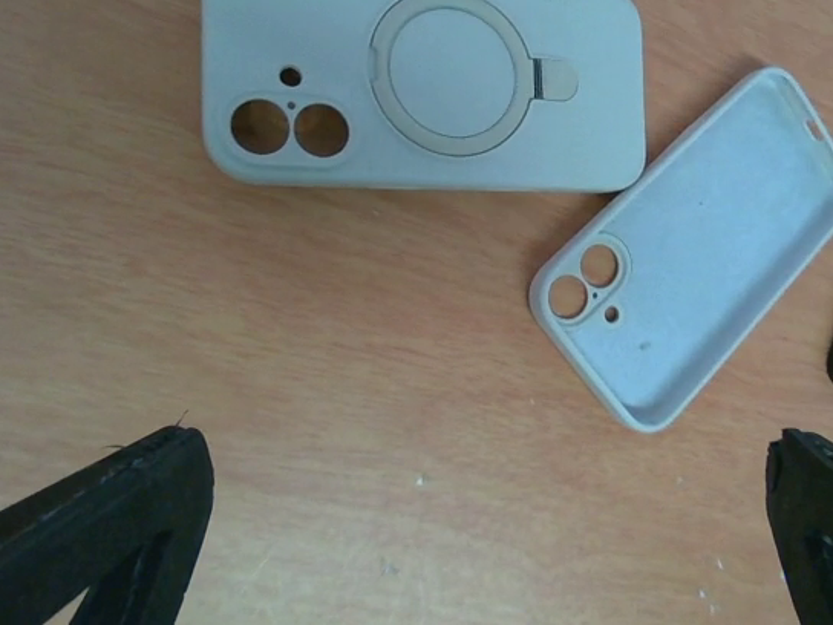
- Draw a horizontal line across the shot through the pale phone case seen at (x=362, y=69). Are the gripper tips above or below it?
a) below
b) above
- a
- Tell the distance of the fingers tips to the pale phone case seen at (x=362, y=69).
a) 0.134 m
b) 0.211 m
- a
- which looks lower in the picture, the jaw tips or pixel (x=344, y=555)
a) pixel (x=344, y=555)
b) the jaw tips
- a
